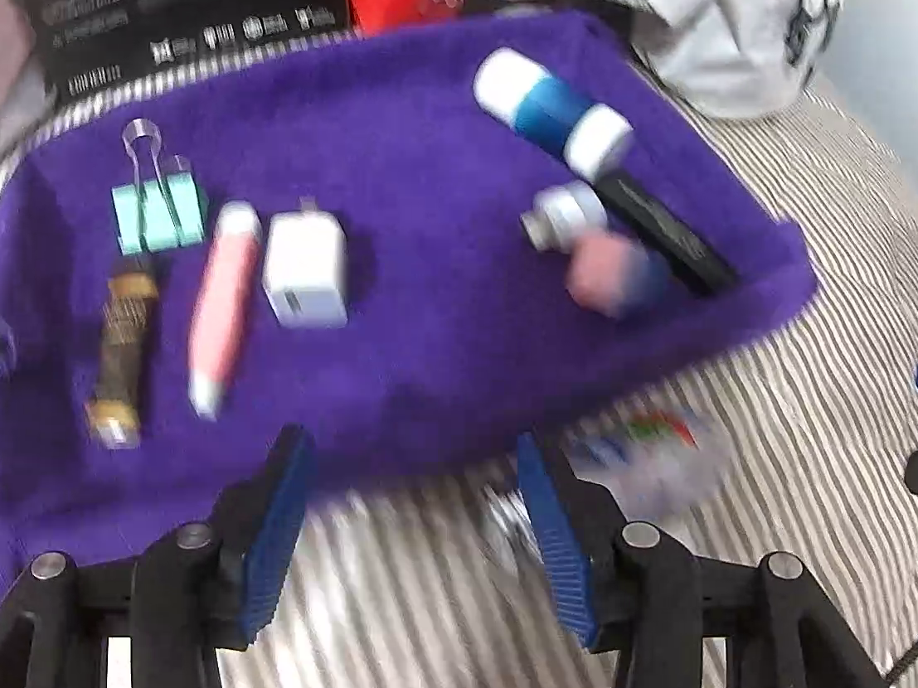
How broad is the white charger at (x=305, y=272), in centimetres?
My estimate is 3.0 cm.
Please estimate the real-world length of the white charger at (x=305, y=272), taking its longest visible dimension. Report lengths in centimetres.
It measures roughly 4.5 cm.
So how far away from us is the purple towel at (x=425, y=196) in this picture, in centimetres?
I'd say 22.8 cm.
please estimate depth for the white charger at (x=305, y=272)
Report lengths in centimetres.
The camera is 17.3 cm from the white charger at (x=305, y=272).
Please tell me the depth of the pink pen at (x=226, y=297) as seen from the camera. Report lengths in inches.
Somewhere near 7.3 in.
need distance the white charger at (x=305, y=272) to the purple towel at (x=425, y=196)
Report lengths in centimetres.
7.9 cm or so.
